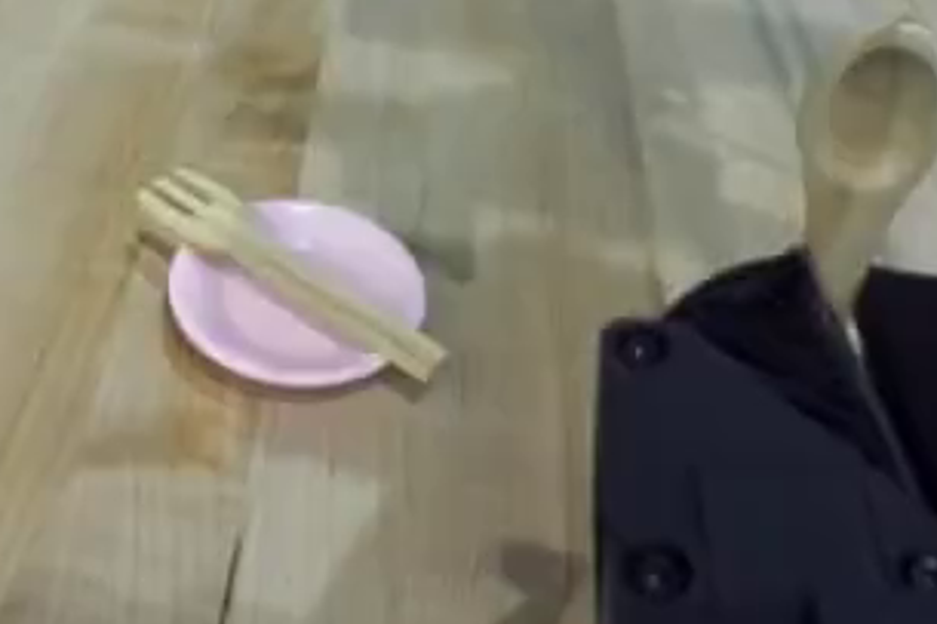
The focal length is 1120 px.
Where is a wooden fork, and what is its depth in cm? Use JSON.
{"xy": [195, 210], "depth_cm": 35.6}
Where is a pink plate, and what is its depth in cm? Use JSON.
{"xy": [235, 321], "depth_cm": 34.5}
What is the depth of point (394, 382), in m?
0.35
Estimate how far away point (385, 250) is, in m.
0.38
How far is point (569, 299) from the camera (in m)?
0.40
